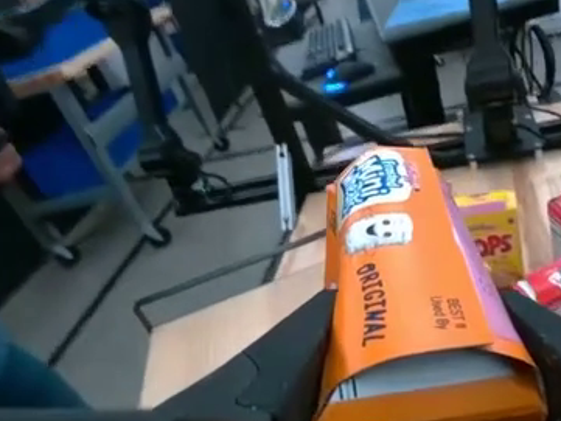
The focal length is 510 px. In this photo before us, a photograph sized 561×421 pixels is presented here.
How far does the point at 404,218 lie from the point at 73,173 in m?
3.083

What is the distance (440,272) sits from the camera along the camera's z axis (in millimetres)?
81

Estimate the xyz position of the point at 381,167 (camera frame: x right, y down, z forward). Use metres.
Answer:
(0.023, -0.010, 0.112)

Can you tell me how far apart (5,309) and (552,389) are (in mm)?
3364

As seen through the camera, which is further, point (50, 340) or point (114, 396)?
point (50, 340)

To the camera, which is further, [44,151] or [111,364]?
[44,151]

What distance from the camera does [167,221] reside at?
10.858 ft

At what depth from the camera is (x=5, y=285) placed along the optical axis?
3.058 m

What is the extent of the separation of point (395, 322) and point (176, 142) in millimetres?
953

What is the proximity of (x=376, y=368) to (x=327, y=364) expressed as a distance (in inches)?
0.50

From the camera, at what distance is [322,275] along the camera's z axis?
475 millimetres

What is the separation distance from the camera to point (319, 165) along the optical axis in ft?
3.230

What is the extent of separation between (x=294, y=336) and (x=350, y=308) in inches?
0.41

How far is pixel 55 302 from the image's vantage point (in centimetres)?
292.8

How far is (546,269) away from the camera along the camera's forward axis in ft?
1.296

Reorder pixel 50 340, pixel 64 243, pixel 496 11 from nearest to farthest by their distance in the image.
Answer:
pixel 496 11 → pixel 50 340 → pixel 64 243

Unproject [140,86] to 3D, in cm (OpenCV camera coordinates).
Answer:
(-23.0, -20.9, 91.2)

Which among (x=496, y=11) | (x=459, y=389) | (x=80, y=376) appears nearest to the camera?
(x=459, y=389)

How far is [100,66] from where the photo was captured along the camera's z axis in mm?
3121

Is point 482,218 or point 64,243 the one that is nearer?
point 482,218

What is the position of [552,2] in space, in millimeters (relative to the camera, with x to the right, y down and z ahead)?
(596, -462, 1033)

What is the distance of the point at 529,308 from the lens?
0.283 ft

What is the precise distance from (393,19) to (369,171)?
1.197 m
